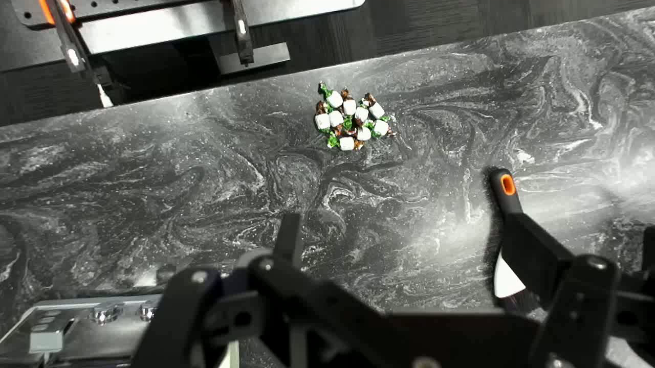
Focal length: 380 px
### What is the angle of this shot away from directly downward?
roughly 17 deg

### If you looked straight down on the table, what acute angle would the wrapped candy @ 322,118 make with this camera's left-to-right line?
roughly 87 deg

